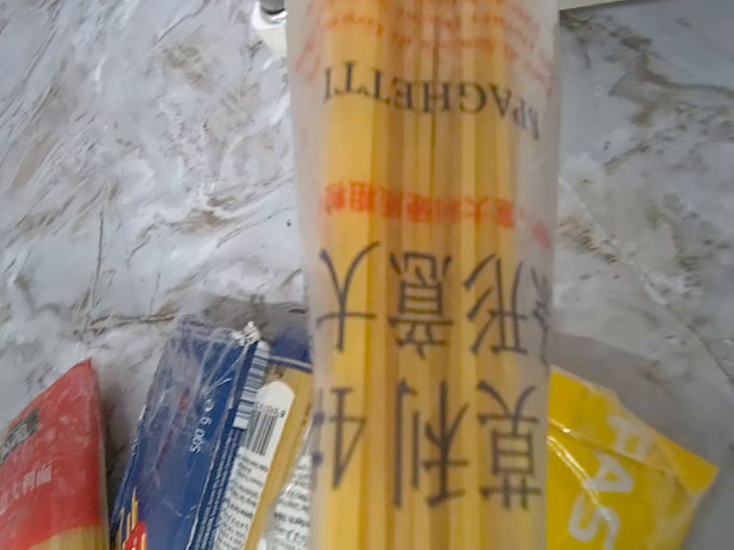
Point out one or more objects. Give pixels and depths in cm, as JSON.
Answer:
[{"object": "held pack", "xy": [423, 257], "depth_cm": 6.9}]

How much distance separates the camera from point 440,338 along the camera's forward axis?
0.066 metres

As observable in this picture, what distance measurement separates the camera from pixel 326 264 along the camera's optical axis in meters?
0.069

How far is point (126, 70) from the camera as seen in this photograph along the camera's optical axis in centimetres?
46.1

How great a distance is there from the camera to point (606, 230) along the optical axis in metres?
0.226

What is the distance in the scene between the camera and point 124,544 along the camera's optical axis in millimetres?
262

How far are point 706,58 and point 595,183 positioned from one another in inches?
2.75

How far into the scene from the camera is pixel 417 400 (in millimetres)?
64

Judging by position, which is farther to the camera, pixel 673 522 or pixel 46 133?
pixel 46 133

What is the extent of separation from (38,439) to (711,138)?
0.361 metres

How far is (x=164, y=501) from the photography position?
24.7 cm

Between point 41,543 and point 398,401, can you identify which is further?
point 41,543

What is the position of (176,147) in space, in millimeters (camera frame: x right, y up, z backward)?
(-130, 82, -396)

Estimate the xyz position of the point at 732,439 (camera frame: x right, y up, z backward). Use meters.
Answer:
(0.131, -0.055, -0.178)

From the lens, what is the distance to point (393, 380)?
2.55 inches

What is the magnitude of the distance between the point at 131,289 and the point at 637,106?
314 mm

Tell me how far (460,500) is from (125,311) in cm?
34.4
